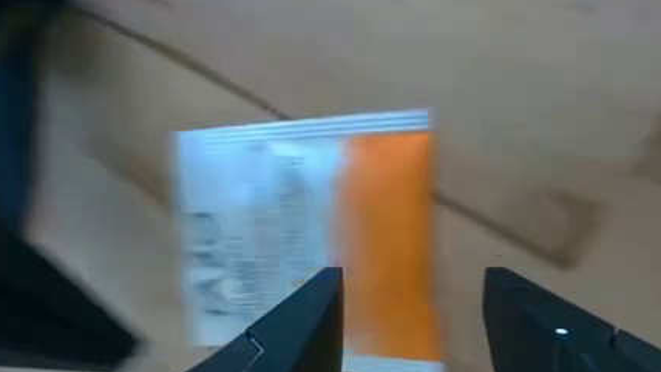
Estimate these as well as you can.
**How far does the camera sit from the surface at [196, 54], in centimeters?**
15.4cm

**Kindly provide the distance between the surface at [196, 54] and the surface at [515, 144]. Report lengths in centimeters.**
9.6cm

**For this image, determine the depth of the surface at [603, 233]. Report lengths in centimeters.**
10.2cm

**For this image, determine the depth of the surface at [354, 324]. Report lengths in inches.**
5.3in

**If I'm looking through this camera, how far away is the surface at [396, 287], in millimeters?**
128mm

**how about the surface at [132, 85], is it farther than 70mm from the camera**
yes

